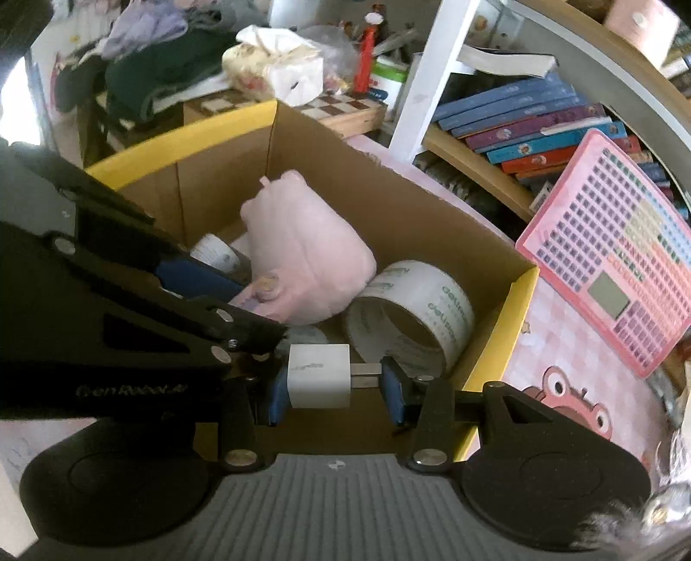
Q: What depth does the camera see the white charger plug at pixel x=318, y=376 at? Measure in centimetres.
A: Its depth is about 12.5cm.
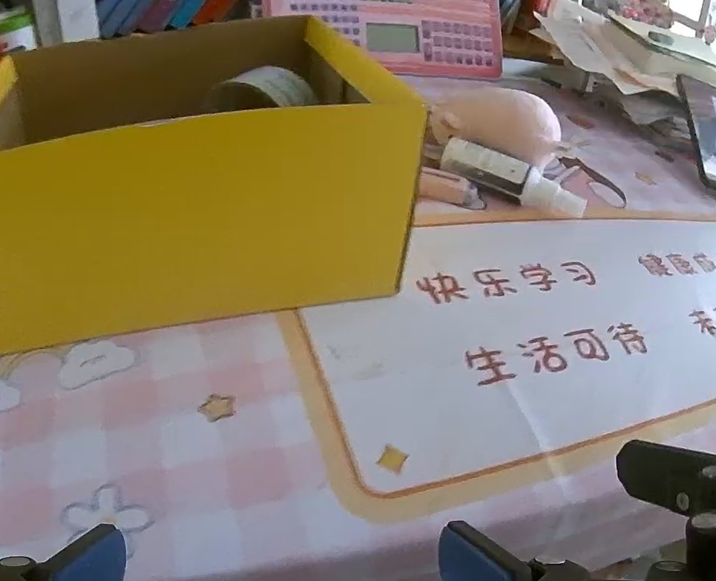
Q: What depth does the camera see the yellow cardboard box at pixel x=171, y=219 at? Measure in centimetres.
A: Its depth is about 24.5cm.
